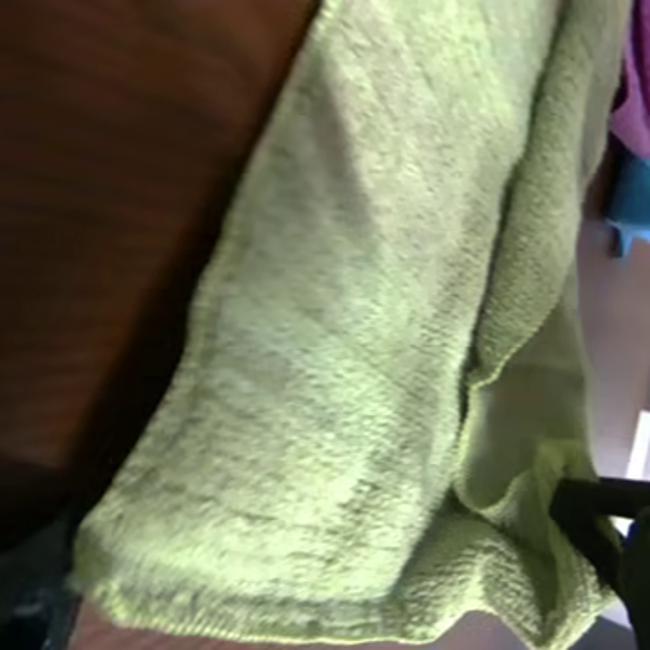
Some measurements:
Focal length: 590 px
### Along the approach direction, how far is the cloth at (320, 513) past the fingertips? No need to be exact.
4 cm

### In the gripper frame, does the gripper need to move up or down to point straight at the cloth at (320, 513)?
down

